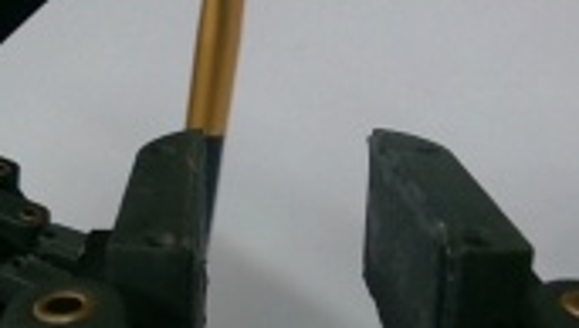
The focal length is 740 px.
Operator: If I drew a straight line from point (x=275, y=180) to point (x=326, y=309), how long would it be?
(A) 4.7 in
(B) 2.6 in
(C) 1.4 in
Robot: B
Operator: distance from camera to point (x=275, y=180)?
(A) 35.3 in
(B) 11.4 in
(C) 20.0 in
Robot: B
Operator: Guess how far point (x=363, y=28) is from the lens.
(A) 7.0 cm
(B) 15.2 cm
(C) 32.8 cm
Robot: C
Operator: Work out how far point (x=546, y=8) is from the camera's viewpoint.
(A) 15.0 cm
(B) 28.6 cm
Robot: B
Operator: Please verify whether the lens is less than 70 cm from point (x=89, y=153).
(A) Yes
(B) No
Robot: A
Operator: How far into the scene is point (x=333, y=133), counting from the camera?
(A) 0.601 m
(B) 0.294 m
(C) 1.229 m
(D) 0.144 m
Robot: B
